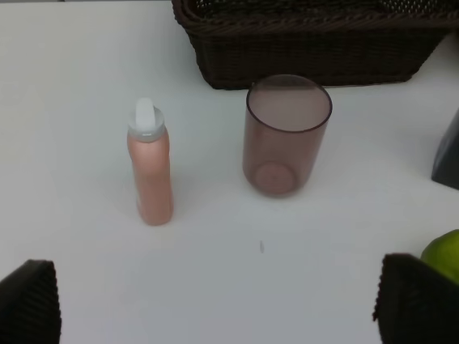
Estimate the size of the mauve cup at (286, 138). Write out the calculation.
True size ≈ 10.7 cm
Edge pixels: (284, 194), (290, 75)
Apparent size = √((290 − 284)² + (194 − 75)²) = 119 px
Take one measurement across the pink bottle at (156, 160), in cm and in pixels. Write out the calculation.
True size ≈ 2.9 cm
Edge pixels: (133, 162), (169, 160)
Apparent size = √((169 − 133)² + (162 − 160)²) = 36 px
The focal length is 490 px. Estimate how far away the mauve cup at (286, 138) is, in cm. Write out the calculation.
Depth = focal length × true size ÷ apparent size = 490 × 10.7 ÷ 119 = 44.1 cm
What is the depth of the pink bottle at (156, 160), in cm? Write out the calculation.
Depth = focal length × true size ÷ apparent size = 490 × 2.9 ÷ 36 = 39.5 cm
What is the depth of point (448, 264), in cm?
35.9
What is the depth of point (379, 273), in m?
0.410
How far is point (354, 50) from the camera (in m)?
0.503
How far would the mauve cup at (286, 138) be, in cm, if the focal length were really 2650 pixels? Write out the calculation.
Depth = focal length × true size ÷ apparent size = 2650 × 10.7 ÷ 119 = 238.3 cm
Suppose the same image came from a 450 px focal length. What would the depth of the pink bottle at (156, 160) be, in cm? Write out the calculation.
Depth = focal length × true size ÷ apparent size = 450 × 2.9 ÷ 36 = 36.2 cm
